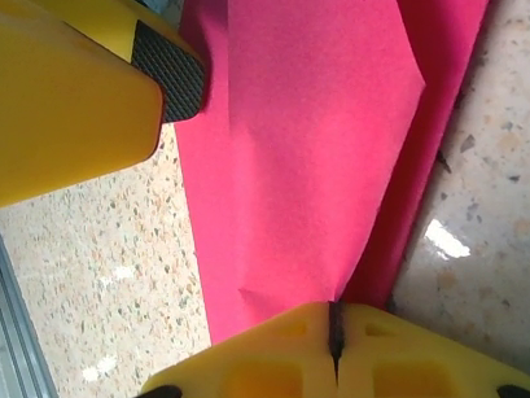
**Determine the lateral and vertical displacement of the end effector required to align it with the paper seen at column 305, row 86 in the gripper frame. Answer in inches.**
0.2 inches to the left; 1.6 inches up

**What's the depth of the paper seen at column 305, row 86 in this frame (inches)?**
3.5 inches

